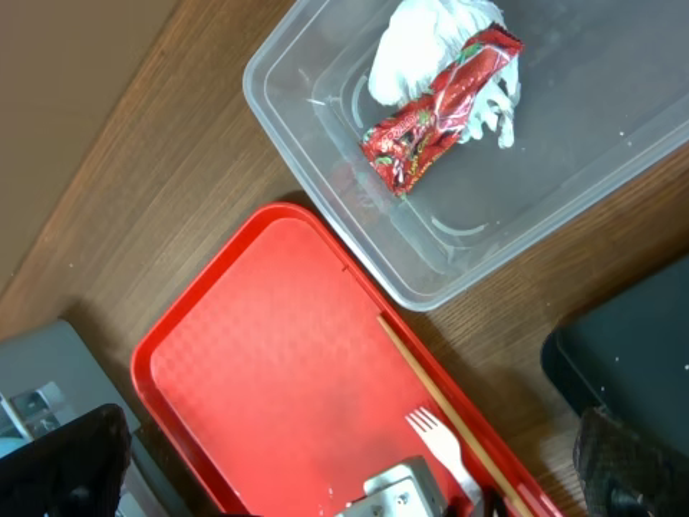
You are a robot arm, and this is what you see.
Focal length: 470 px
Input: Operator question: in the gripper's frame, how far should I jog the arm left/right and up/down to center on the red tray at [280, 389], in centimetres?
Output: Go 6.9 cm to the left and 22.6 cm down.
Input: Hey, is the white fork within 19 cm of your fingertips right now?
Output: No
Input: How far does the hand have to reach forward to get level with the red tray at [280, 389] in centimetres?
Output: About 27.7 cm, forward only.
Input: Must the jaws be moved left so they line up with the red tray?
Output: Yes
